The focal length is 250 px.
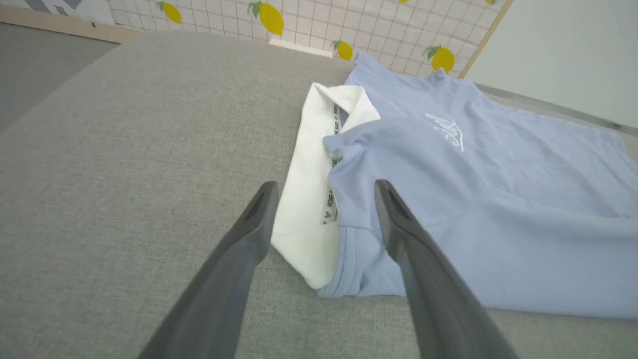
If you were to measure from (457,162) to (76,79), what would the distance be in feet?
1.374

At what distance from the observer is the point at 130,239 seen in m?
0.165

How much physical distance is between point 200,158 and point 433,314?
208 mm

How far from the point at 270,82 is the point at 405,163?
191 mm

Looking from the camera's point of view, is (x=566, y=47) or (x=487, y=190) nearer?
(x=487, y=190)

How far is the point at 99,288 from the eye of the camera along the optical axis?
14.6 cm

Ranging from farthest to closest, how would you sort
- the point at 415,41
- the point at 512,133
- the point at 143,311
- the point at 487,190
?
the point at 415,41 → the point at 512,133 → the point at 487,190 → the point at 143,311

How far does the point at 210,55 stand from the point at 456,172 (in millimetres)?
335

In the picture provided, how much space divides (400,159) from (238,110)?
17.2cm

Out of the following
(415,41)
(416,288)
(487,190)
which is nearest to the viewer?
(416,288)

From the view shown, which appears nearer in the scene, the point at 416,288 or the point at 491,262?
the point at 416,288

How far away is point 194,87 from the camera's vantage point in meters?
0.278

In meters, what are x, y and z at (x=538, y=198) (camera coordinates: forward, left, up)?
(0.244, -0.228, -0.029)

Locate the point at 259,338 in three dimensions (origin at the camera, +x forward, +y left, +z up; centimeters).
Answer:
(14.7, 3.5, -10.3)

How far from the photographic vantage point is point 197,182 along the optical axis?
0.199 meters

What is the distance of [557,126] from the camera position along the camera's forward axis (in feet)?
1.179

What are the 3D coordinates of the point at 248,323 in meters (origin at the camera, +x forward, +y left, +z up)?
(0.151, 0.043, -0.096)

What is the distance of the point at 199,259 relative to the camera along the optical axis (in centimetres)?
16.4

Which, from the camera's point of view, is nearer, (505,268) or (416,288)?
(416,288)

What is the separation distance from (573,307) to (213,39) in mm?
515

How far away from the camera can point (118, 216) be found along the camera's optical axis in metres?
0.173

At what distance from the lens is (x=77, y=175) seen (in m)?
0.188

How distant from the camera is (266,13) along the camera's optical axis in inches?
30.81
